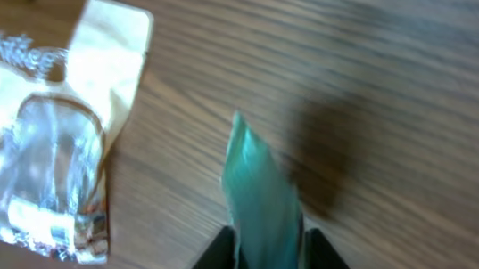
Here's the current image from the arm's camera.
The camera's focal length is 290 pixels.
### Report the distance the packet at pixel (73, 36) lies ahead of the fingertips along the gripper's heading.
127 millimetres.

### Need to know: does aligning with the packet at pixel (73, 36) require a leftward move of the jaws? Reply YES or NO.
YES.

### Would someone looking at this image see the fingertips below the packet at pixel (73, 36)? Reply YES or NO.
YES.

